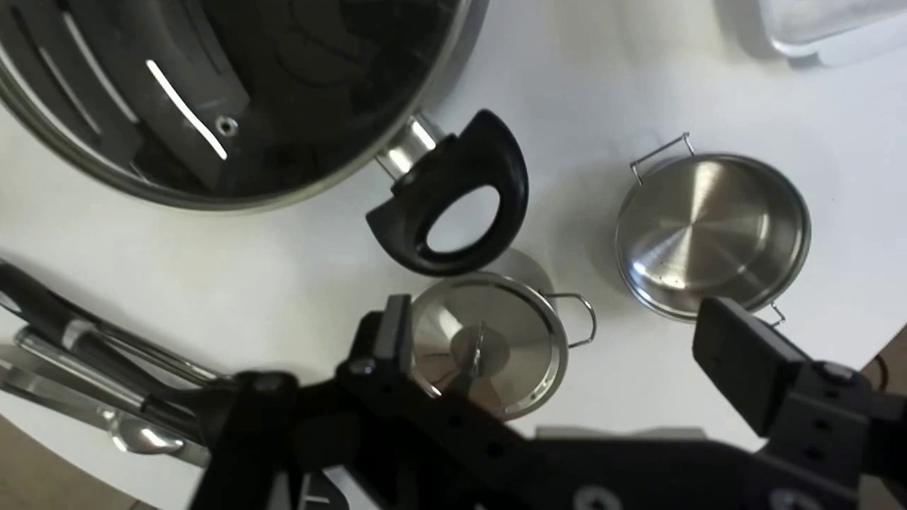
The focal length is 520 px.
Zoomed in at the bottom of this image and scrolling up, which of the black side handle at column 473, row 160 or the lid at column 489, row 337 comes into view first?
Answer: the lid
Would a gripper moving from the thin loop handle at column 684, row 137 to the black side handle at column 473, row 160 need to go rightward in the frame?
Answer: no
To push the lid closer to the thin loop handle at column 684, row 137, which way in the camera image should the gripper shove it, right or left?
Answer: right
